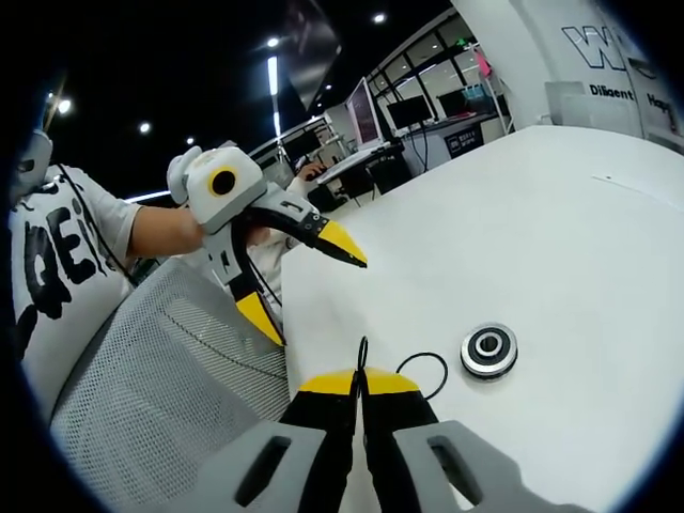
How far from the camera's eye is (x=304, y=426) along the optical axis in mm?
55

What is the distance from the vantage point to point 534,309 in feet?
0.461

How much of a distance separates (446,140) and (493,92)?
883 mm

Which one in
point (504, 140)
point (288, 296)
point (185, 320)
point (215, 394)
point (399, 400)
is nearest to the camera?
point (399, 400)

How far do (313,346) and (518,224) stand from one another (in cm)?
29.5

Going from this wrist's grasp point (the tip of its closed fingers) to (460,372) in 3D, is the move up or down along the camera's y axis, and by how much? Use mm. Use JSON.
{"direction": "down", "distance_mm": 19}

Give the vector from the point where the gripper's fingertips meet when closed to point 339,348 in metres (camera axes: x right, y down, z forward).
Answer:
(-0.017, 0.026, 0.093)

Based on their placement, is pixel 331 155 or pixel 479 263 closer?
pixel 479 263

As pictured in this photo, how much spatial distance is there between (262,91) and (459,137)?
10.530 feet

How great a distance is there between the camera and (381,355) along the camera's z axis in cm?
18.8

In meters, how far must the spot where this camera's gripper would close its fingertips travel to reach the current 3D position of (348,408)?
0.059

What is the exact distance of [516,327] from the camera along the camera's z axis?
0.139 metres

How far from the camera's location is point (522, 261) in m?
0.187

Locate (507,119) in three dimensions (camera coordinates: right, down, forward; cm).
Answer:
(162.6, -150.0, 158.9)

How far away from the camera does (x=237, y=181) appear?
0.570ft

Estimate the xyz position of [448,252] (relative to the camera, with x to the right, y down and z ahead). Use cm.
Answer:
(12.0, -1.2, 26.3)

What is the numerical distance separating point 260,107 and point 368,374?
4.628m

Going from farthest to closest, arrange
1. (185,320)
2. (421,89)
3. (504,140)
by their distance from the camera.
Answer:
(421,89)
(504,140)
(185,320)

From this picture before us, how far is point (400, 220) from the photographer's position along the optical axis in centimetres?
40.6

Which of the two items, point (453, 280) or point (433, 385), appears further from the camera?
point (453, 280)

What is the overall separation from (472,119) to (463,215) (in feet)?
6.541

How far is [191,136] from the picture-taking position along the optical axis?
276.0 cm

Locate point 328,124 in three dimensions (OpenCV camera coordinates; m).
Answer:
(-0.522, -3.106, 4.409)

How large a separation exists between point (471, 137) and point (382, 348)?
88.91 inches

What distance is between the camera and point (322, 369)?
20.4 cm

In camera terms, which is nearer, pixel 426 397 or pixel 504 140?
pixel 426 397

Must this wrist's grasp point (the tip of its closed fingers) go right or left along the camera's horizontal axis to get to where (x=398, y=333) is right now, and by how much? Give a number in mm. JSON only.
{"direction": "right", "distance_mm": 39}
